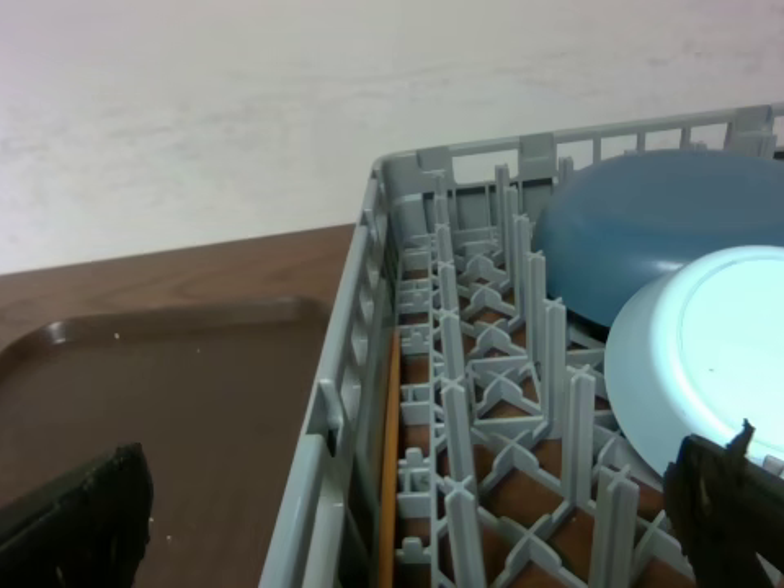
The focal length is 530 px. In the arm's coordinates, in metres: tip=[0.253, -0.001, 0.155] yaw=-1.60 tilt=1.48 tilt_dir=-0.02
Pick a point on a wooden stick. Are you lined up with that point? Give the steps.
Wooden stick: at (391, 441)
Spot straight below the gripper: below the picture
Gap right in the picture ≈ -0.030 m
Gap up in the picture ≈ 0.153 m
Picture right, in the arm's axes = (cos(yaw), sin(yaw)) = (cos(-1.60), sin(-1.60)) = (-0.029, -1.000)
Picture up, in the arm's axes = (-sin(yaw), cos(yaw)) = (1.000, -0.029)
Move = gap right × picture right + gap up × picture up = -0.030 × (-0.029, -1.000) + 0.153 × (1.000, -0.029) = (0.154, 0.026) m
Target = tip + move = (0.253, -0.001) + (0.154, 0.026) = (0.407, 0.025) m
Length of the move = √(0.154² + 0.026²) = 0.156 m
Lined up (within 0.02 m)? 0.156 ≥ 0.02, so no
